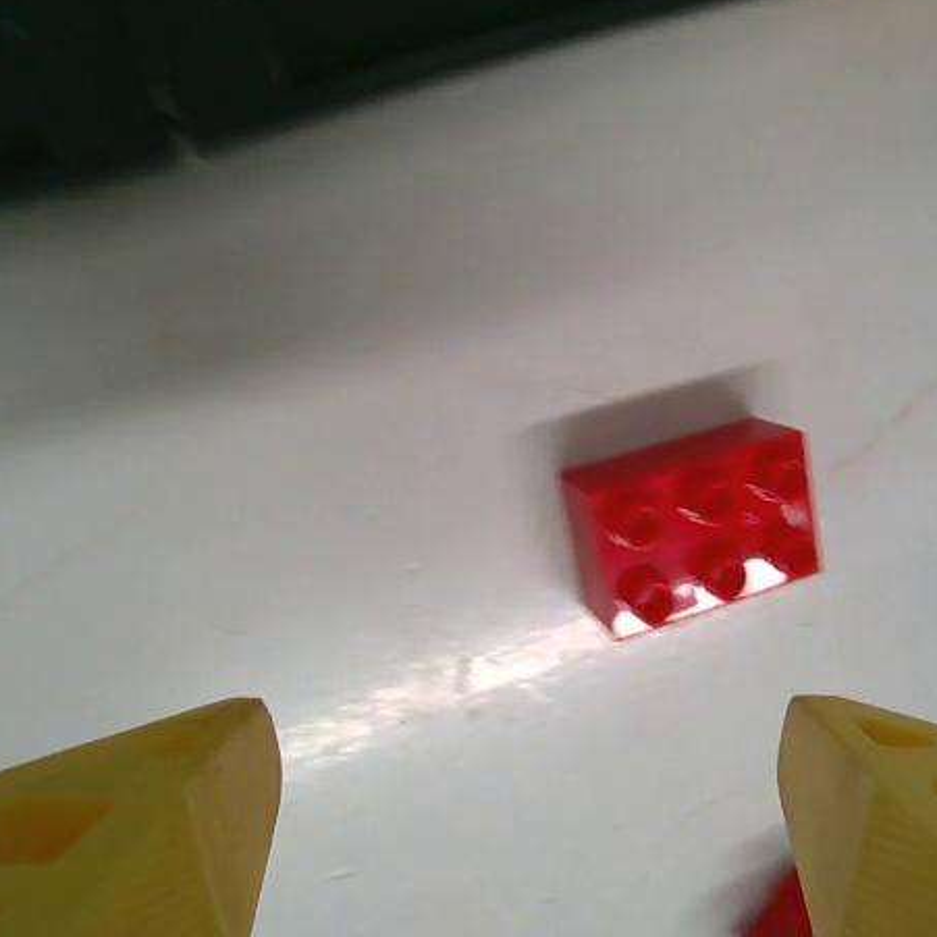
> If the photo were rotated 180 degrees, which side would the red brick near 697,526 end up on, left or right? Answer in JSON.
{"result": "left"}
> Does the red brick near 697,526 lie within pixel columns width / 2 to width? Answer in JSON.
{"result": "yes"}
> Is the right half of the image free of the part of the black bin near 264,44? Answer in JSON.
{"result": "yes"}
